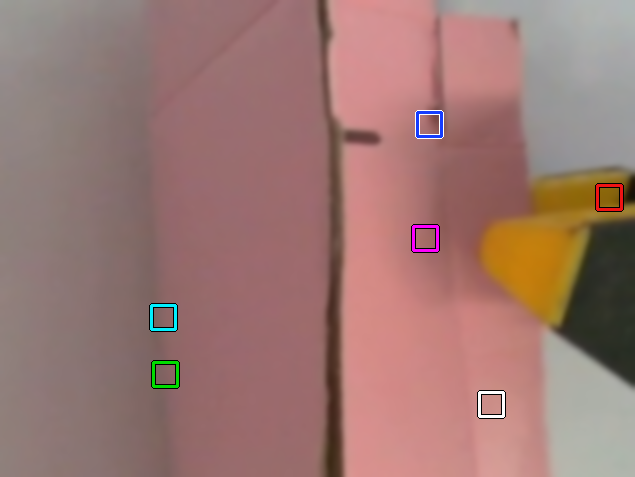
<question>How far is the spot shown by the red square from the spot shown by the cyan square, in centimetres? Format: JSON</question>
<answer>{"answer_cm": 18.8}</answer>
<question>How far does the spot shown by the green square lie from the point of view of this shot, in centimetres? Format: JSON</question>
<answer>{"answer_cm": 21.5}</answer>
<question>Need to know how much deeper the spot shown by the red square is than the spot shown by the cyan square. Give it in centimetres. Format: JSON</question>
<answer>{"answer_cm": 9.7}</answer>
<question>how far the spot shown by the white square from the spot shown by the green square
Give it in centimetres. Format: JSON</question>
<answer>{"answer_cm": 13.5}</answer>
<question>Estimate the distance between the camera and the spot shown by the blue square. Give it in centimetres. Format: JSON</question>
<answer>{"answer_cm": 29.4}</answer>
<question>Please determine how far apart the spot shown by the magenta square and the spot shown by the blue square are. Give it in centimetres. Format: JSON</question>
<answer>{"answer_cm": 4.3}</answer>
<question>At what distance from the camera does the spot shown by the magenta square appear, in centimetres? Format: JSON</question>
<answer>{"answer_cm": 28.3}</answer>
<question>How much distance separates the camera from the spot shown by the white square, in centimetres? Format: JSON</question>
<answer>{"answer_cm": 29.4}</answer>
